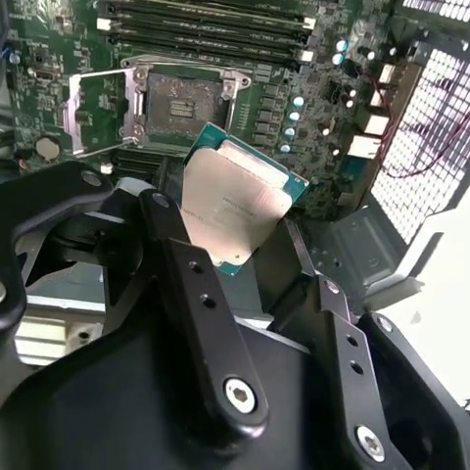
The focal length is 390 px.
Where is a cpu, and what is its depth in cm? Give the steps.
Pixel: (230, 209)
Endpoints: (183, 174), (272, 230)
Size in pixels = √((272 - 183)² + (230 - 174)²) = 105 px
True size ≈ 4.1 cm
Depth = focal length · true size / size in pixels = 390 · 4.1 / 105 = 15.2 cm
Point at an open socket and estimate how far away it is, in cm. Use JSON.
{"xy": [178, 99], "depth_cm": 31.6}
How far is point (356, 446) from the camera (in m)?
0.063
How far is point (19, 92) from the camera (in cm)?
31.8
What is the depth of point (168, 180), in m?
0.132
